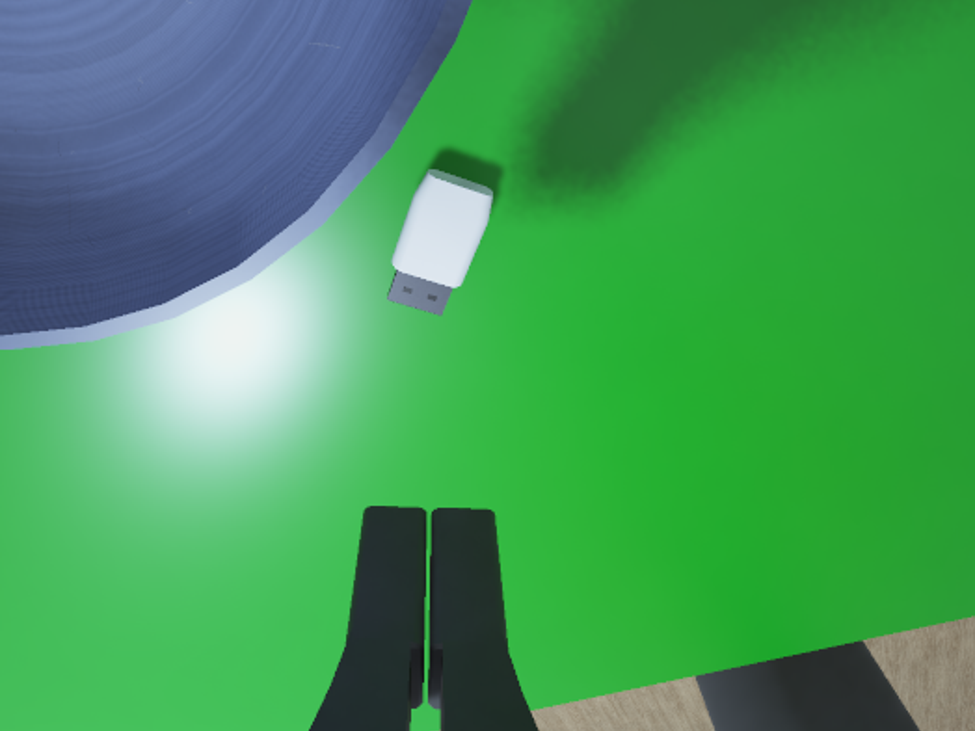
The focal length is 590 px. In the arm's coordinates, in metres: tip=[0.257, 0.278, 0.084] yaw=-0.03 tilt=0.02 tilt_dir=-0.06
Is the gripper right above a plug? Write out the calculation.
Plug: pixel (438, 240)
Spot straight below the gripper: (426, 334)
Offset right in the image: about 0.002 m
Offset up in the image: about 0.029 m
Image right, in the arm's axes = (cos(yaw), sin(yaw)) = (cos(-0.03), sin(-0.03)) = (1.000, -0.030)
Image up, in the arm's axes = (-sin(yaw), cos(yaw)) = (0.030, 1.000)
Move = offset right * image right + offset up * image up = 0.002 * (1.000, -0.030) + 0.029 * (0.030, 1.000) = (0.003, 0.029) m
New position = tip + move = (0.257, 0.278) + (0.003, 0.029) = (0.260, 0.307) m
Distance to move = sqrt(0.003^2 + 0.029^2) = 0.029 m
Lined up (within 0.02 m)? 0.029 >= 0.02, so no
